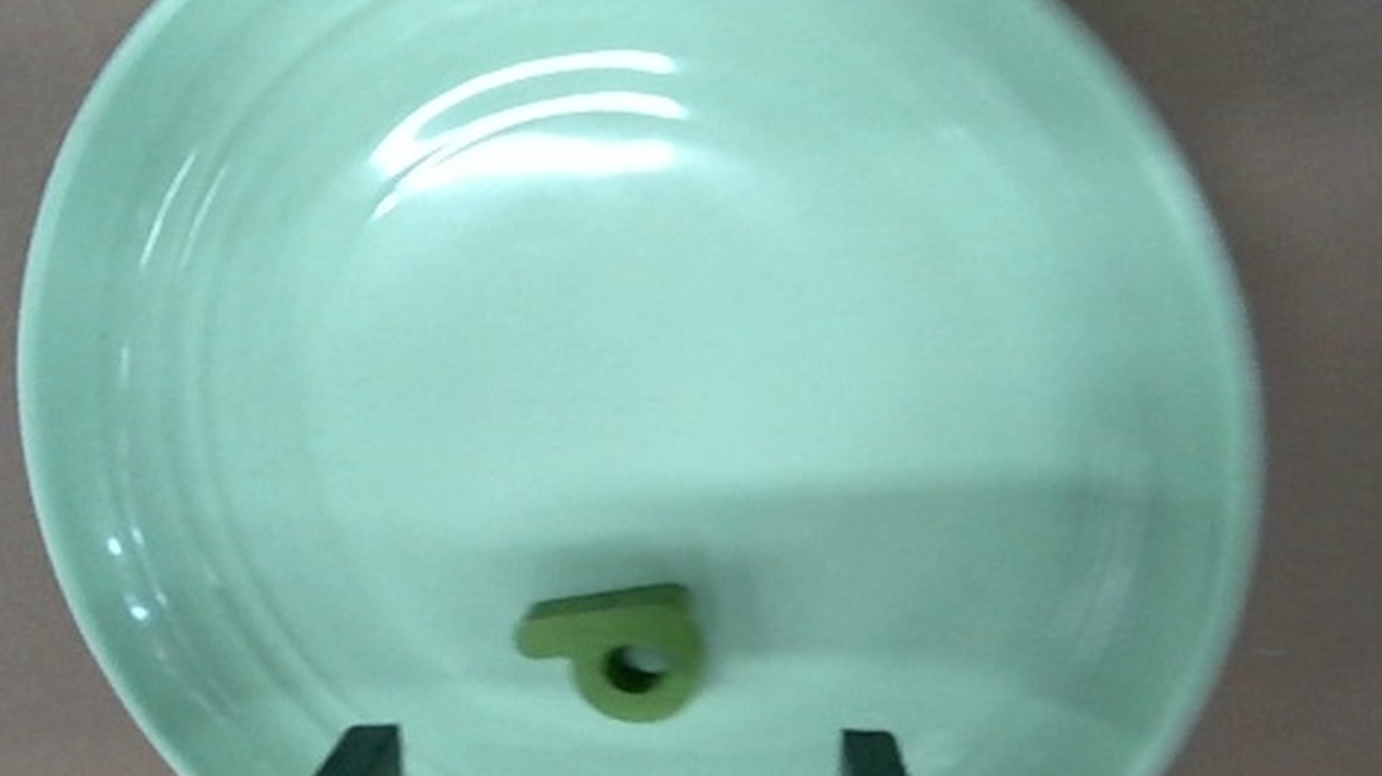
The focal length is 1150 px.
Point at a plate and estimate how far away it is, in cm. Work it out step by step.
Pixel: (621, 261)
Edge pixels: (101, 665), (1171, 144)
Size in the image = sqrt((1171 - 101)**2 + (665 - 144)**2) = 1190 px
Actual size ~ 19.7 cm
Depth = focal length * actual size / size in the image = 1150 * 19.7 / 1190 = 19.0 cm
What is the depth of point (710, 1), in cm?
17.5
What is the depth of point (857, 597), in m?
0.20
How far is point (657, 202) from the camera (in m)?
0.19
